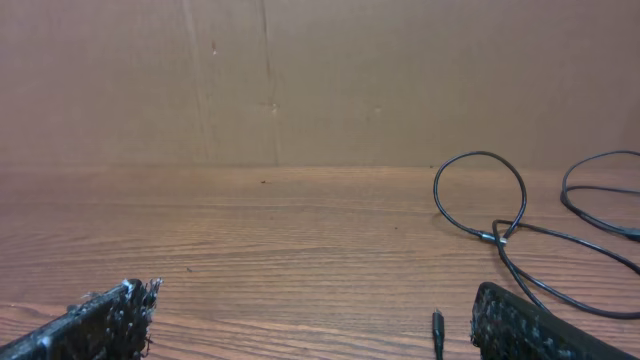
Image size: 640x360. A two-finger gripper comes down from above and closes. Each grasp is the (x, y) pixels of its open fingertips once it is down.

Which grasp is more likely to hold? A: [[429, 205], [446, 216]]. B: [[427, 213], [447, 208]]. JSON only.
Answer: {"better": "B", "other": "finger_hits_object"}

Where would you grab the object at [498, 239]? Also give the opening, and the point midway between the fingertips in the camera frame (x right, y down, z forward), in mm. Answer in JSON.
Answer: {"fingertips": [[433, 222], [455, 216]], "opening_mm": 36, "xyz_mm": [173, 56, 440]}

